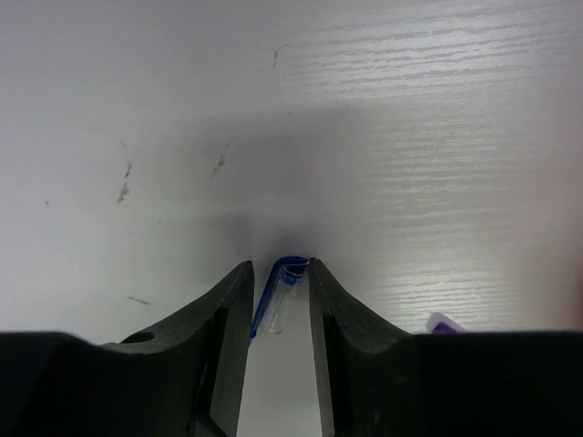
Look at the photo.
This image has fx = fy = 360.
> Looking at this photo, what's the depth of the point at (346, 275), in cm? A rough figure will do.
15
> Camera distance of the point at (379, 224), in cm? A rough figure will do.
14
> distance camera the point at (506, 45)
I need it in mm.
118
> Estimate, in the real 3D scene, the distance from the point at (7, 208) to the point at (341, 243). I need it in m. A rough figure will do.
0.15
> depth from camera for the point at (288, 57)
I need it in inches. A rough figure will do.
5
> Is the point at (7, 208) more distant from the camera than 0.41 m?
no
